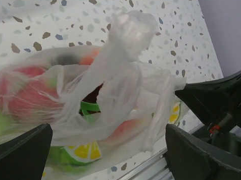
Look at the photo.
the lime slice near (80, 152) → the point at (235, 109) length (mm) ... 228
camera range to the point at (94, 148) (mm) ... 305
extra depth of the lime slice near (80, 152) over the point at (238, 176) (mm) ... 234
